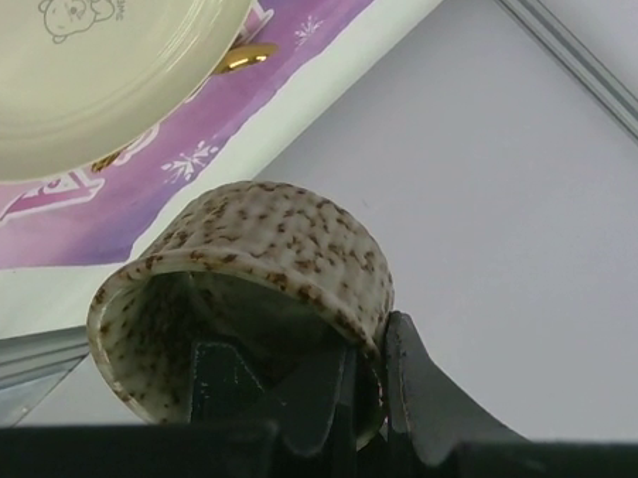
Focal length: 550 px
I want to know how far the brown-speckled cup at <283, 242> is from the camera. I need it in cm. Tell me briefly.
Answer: The camera is 12.0 cm from the brown-speckled cup at <283, 242>.
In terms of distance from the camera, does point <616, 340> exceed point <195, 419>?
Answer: Yep
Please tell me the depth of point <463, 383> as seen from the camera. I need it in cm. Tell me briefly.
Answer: 72.6 cm, roughly.
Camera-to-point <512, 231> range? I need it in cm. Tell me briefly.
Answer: It's 73.1 cm away.
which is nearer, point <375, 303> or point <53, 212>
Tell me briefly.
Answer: Point <375, 303> is nearer.
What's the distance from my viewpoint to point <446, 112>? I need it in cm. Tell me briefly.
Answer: 74.8 cm.
